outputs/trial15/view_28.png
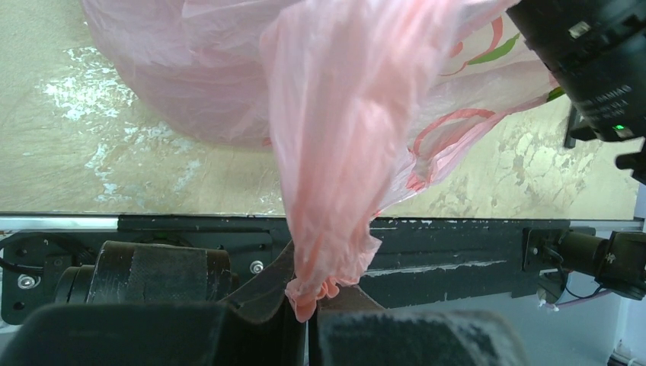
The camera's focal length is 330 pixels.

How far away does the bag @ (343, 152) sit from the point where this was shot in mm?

83 mm

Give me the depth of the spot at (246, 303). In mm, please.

73 mm

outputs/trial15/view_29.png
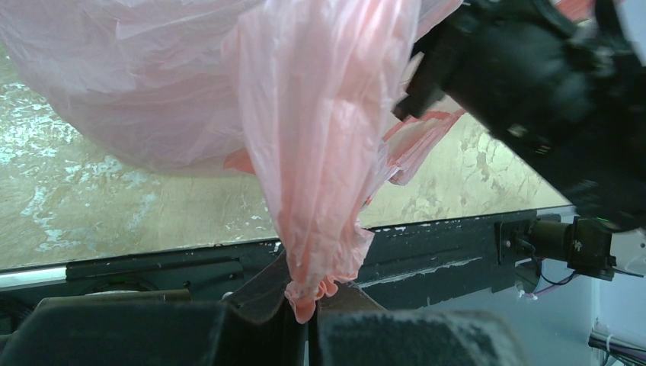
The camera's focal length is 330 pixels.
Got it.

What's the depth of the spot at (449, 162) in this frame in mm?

468 mm

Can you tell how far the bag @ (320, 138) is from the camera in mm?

79 mm

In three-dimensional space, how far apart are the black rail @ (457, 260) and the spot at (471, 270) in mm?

38 mm

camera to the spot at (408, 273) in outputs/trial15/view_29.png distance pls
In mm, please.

421 mm

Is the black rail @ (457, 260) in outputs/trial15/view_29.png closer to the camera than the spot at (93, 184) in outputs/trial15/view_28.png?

no

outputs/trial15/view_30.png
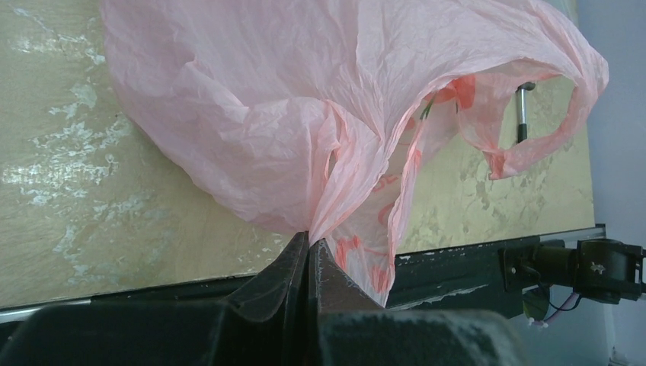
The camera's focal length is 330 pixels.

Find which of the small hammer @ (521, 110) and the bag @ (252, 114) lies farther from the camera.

the small hammer

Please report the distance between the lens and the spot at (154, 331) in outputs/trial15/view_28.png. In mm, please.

31 mm

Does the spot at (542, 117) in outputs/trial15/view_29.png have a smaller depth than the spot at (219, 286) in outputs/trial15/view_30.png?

yes

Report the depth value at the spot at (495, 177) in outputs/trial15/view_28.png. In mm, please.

475 mm

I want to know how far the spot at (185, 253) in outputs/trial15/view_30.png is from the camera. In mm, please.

299 mm

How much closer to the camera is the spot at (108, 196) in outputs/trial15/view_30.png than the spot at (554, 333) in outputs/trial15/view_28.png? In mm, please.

309 mm

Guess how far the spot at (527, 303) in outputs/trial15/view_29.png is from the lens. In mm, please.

573 mm

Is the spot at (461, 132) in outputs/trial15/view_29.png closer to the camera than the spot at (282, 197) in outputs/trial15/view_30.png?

no

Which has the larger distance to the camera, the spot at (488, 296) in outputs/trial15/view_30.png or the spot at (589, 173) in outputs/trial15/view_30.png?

the spot at (589, 173) in outputs/trial15/view_30.png

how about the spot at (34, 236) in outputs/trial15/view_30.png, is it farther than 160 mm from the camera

yes

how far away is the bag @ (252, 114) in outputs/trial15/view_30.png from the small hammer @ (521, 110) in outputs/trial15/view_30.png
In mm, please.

591 mm

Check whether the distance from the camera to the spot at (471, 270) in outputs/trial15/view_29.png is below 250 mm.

no

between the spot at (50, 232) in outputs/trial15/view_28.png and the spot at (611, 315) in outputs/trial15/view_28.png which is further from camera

the spot at (611, 315) in outputs/trial15/view_28.png

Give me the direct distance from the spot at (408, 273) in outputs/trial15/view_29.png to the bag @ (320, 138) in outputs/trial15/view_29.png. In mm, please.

379 mm

